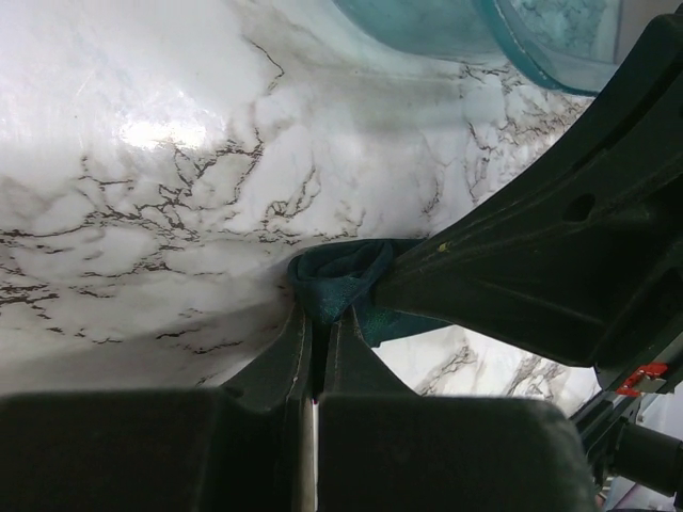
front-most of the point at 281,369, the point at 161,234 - The point at 281,369.
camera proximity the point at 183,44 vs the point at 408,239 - The point at 183,44.
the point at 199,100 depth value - 5 in.
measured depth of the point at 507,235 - 5 in.
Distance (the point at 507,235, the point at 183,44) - 4 in.
